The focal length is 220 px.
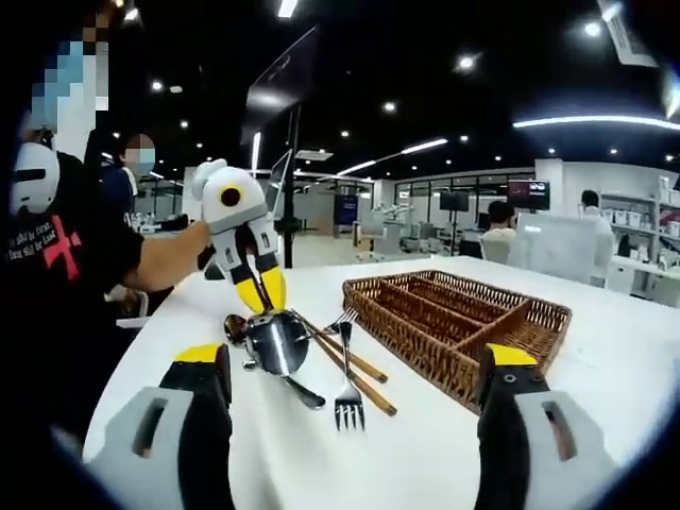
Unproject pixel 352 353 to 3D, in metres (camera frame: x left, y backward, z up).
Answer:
(-0.001, -0.203, -0.105)

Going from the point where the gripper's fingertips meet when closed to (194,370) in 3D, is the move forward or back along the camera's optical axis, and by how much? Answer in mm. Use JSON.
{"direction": "back", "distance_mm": 61}

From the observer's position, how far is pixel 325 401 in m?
0.143

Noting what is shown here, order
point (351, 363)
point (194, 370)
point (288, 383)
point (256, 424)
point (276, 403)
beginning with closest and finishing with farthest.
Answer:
point (194, 370) → point (256, 424) → point (276, 403) → point (288, 383) → point (351, 363)

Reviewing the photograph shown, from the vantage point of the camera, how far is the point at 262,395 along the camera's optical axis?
0.137 metres

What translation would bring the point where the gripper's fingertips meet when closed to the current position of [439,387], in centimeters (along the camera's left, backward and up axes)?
(-6.5, -2.8, -6.6)

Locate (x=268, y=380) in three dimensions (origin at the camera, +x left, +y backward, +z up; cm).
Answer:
(6.9, -15.4, -11.2)

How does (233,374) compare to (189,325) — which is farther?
(189,325)

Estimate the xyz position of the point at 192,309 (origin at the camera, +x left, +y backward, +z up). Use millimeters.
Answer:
(211, -237, -84)

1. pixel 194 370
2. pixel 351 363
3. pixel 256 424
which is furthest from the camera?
pixel 351 363

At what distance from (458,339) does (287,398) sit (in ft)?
0.630

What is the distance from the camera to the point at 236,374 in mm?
152

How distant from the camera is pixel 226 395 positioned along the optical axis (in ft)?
0.235

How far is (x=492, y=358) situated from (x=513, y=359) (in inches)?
0.42

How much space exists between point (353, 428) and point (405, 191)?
5025 millimetres

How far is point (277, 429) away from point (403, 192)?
5019 mm

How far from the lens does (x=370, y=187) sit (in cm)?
446.1

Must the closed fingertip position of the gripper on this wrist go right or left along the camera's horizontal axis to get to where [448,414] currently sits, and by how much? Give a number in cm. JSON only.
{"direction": "right", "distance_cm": 6.5}

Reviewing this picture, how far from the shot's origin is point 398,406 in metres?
0.141

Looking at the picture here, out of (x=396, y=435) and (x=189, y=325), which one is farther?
(x=189, y=325)

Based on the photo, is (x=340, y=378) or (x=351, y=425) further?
(x=340, y=378)

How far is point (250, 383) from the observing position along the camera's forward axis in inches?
5.78

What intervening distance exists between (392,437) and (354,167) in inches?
197.36

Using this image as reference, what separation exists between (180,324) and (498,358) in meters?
0.298

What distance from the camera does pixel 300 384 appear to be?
157 millimetres

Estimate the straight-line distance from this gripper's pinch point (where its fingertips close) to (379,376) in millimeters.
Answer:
70

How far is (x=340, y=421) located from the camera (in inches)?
4.94
